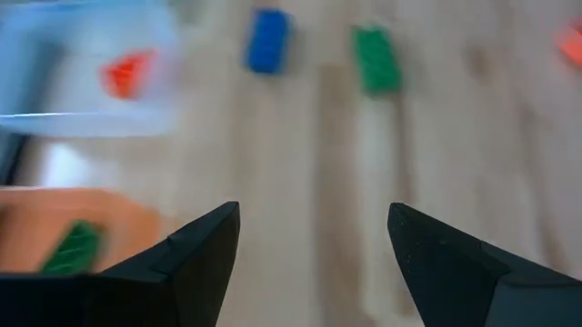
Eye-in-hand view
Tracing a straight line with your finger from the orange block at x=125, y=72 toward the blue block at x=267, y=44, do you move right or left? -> right
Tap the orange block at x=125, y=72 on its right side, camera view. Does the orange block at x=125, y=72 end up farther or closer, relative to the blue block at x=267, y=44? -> farther
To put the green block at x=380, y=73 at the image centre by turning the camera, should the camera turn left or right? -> right
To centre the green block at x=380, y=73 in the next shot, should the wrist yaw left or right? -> right
